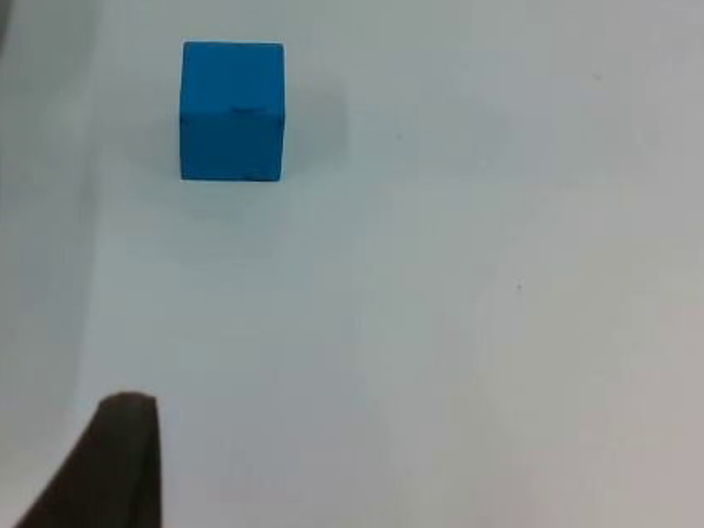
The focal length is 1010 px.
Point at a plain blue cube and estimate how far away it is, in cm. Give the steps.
Pixel: (230, 80)
Endpoints: (232, 44), (232, 180)
Apparent span = 180 − 44 = 136 px
True span ≈ 6.6 cm
Distance = focal length × true span / apparent span = 1010 × 6.6 / 136 = 49.0 cm
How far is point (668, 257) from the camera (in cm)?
46.9
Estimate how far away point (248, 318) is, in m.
0.448
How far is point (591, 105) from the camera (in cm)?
53.1
